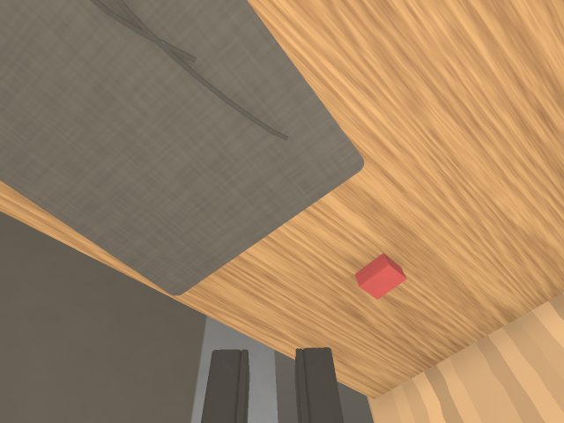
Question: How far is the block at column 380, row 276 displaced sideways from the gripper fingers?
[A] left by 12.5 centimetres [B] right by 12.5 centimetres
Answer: B

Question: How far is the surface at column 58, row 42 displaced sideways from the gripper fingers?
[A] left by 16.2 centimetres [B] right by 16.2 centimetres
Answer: A

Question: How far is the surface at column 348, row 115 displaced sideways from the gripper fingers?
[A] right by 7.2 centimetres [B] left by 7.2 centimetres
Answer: A

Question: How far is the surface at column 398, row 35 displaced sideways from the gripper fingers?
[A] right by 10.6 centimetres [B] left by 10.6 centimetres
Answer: A

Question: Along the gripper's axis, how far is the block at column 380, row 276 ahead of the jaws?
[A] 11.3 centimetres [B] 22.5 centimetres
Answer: B

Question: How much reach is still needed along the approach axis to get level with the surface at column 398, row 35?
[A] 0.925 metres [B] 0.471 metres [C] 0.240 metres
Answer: C

